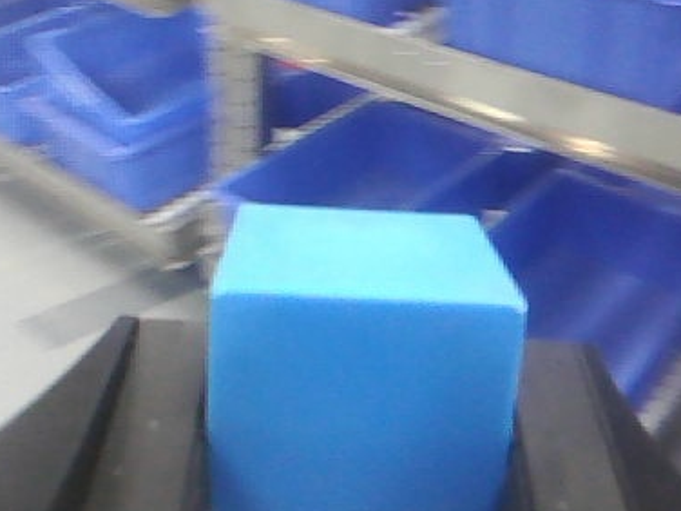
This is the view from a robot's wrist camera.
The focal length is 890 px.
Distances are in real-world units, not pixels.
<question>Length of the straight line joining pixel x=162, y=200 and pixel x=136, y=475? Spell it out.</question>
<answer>Six feet</answer>
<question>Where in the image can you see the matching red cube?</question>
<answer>Can't see any matching red cube</answer>
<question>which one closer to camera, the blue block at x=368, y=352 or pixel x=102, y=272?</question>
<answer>The blue block at x=368, y=352</answer>
